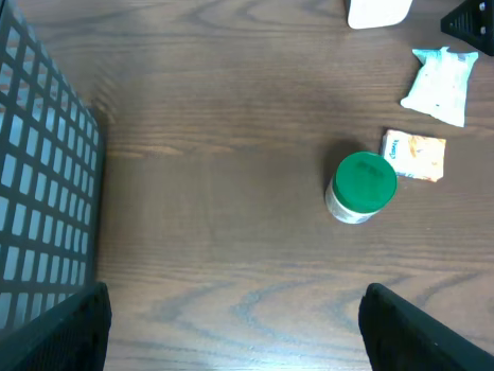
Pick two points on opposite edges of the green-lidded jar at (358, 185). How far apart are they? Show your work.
Physical size ≈ 6.2 cm
Endpoints: (339, 166), (381, 208)
Size in the image = √((381 - 339)² + (208 - 166)²) = 59 px
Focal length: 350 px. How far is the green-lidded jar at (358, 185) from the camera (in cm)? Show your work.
Distance from the camera = focal length × physical size / size in the image = 350 × 6.2 / 59 = 36.8 cm
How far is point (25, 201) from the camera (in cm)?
29.5
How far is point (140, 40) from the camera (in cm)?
56.7
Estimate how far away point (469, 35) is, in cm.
33.5
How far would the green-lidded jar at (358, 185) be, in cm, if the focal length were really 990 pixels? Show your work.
Distance from the camera = focal length × physical size / size in the image = 990 × 6.2 / 59 = 104.0 cm
